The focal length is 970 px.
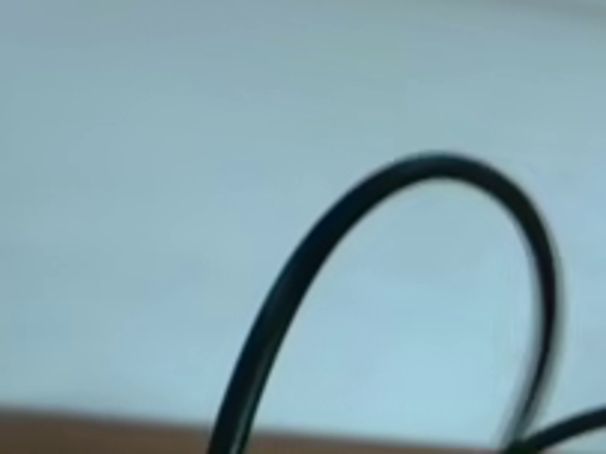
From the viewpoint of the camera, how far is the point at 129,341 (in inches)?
27.38

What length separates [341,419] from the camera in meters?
0.77

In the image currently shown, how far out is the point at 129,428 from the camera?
0.73 meters

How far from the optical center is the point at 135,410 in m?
0.73

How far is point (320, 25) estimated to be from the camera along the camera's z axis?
0.59m

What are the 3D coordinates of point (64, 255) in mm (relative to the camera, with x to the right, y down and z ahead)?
(-163, 20, 647)

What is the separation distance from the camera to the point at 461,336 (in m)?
0.74

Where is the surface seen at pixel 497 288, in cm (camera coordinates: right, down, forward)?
(13.9, 4.6, 72.6)

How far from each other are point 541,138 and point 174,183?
9.53 inches

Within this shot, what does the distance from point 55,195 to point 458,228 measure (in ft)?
0.91

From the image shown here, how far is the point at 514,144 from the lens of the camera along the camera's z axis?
660 mm

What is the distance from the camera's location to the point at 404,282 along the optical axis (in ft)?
2.32

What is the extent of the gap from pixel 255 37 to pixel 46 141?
0.14 meters

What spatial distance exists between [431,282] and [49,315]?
27.5 cm

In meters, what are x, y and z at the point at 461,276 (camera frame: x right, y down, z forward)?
(0.112, 0.037, 0.713)

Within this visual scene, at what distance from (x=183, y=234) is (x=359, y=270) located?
0.427 feet

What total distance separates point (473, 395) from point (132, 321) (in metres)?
0.28

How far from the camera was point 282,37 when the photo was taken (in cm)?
59.2
